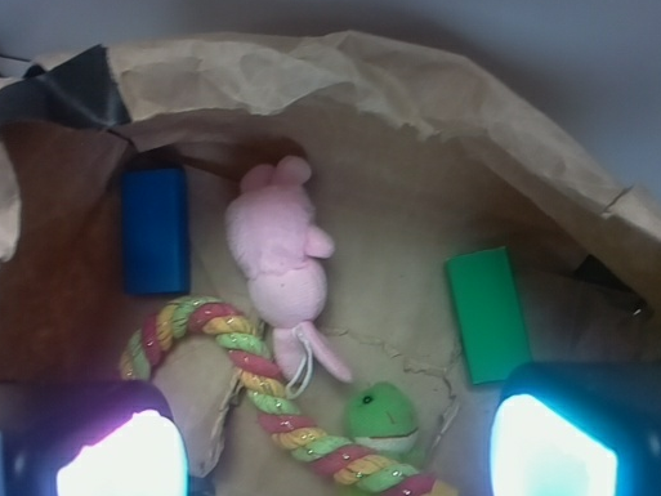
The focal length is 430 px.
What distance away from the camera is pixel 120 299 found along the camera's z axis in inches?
8.32

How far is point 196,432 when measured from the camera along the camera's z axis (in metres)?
0.194

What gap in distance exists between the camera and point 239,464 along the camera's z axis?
0.205 metres

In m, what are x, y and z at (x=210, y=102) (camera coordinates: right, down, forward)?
(-0.034, -0.042, 0.121)

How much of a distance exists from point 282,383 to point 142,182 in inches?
4.69

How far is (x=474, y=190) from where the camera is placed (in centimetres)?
20.2

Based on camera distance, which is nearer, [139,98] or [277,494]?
[139,98]

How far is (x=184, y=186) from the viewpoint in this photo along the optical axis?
0.713ft

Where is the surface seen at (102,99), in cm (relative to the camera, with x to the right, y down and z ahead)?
(-6.1, -4.0, 11.1)

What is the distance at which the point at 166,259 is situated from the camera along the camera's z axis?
204 mm

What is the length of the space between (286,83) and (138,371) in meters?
0.155

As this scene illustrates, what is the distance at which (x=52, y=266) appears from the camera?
0.191m

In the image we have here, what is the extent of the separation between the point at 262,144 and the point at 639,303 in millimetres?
189

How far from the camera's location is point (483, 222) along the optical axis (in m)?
0.215

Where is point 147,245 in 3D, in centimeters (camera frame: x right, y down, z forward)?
(-8.9, -0.1, 20.4)

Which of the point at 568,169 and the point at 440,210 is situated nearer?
the point at 568,169

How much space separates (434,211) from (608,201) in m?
0.110

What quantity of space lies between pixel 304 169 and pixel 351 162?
2.6cm

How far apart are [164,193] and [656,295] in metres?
0.206

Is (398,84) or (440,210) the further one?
(440,210)

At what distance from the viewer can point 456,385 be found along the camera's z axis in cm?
20.7
